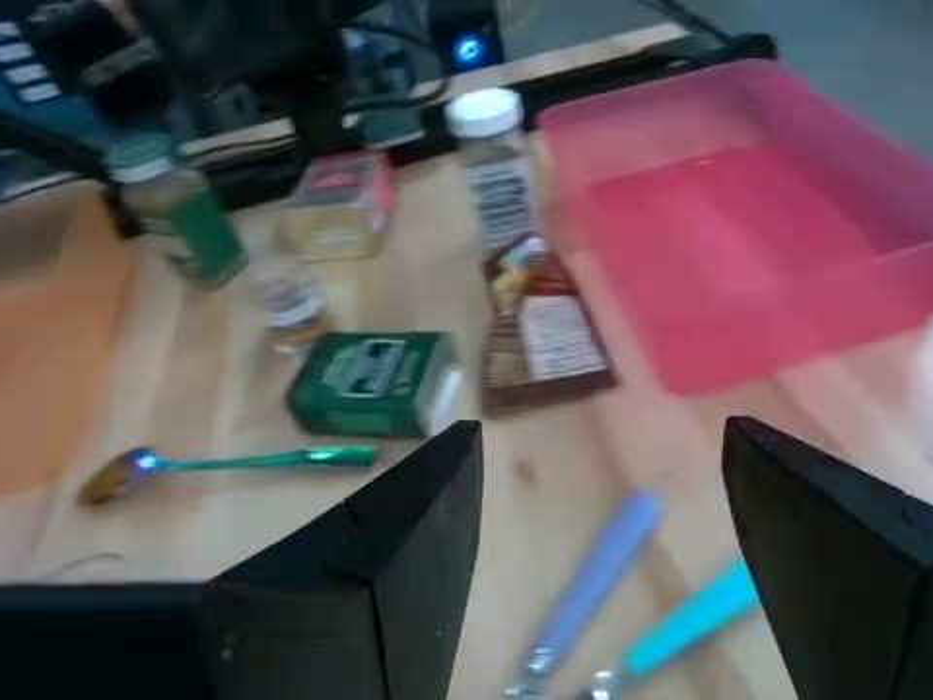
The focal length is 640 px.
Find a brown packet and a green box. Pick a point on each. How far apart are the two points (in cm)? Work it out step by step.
Brown packet: pixel (543, 333), depth ≈ 39.5 cm
Green box: pixel (370, 380), depth ≈ 35.3 cm
Gap across the image ≈ 9.9 cm
Depth gap = 39.5 - 35.3 = 4.2 cm
Total distance = √(gap across the image² + depth gap²) = √(9.9² + 4.2²) = 10.8 cm
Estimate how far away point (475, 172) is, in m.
0.42
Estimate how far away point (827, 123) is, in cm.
45.1
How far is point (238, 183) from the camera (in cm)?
56.2
